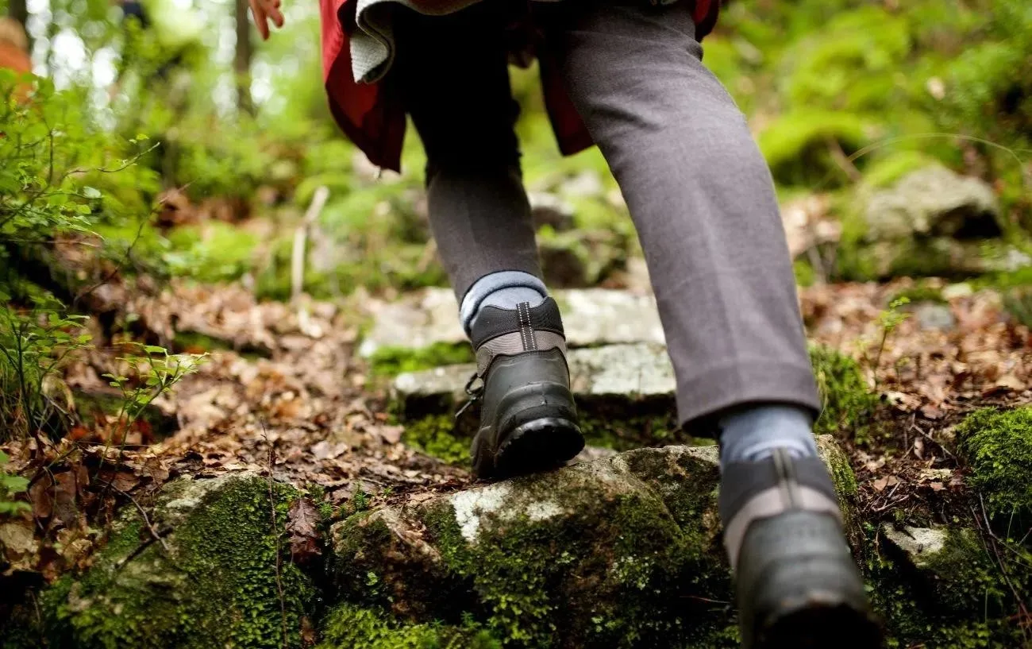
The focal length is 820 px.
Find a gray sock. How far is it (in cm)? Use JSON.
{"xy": [766, 433], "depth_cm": 63.2}
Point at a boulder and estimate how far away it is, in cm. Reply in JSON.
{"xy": [933, 208], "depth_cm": 176.7}
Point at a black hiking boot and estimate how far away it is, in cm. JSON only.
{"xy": [522, 393], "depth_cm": 81.0}
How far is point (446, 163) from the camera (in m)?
0.95
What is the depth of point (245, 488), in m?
0.85
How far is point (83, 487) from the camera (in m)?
0.81
